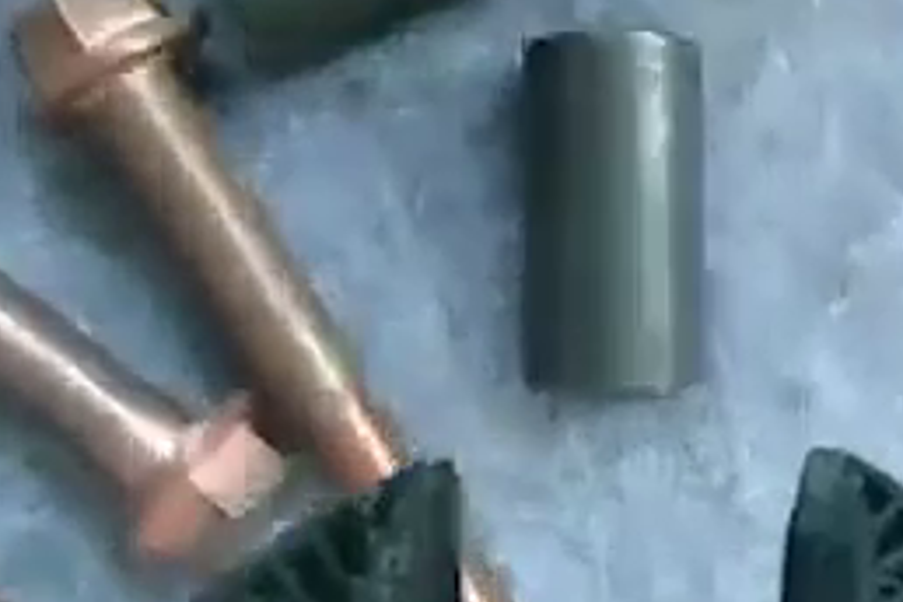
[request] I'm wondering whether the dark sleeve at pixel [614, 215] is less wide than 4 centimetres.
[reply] Yes
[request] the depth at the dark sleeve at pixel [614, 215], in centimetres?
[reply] 15 centimetres
